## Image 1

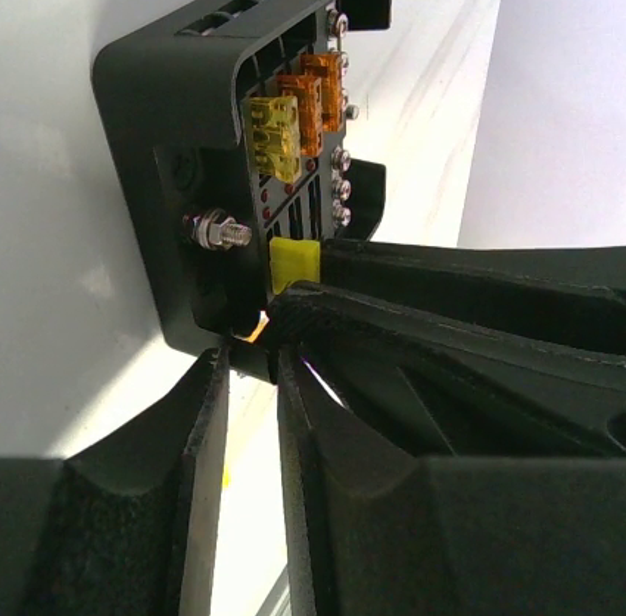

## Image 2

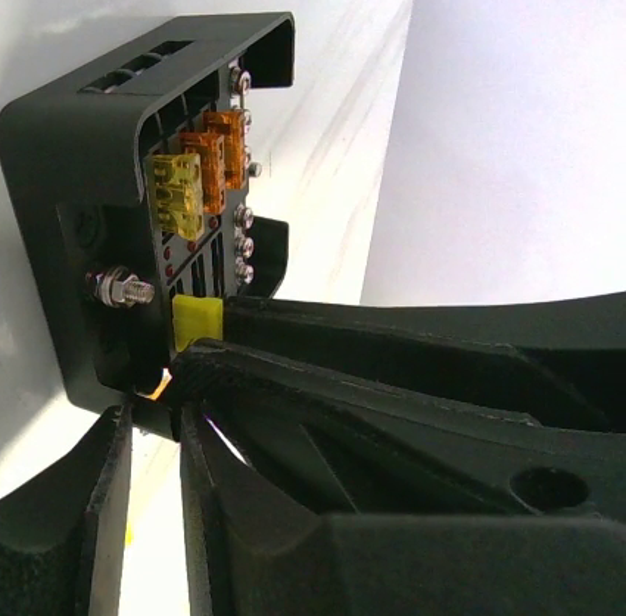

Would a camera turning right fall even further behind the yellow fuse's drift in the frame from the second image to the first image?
no
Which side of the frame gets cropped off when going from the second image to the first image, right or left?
right
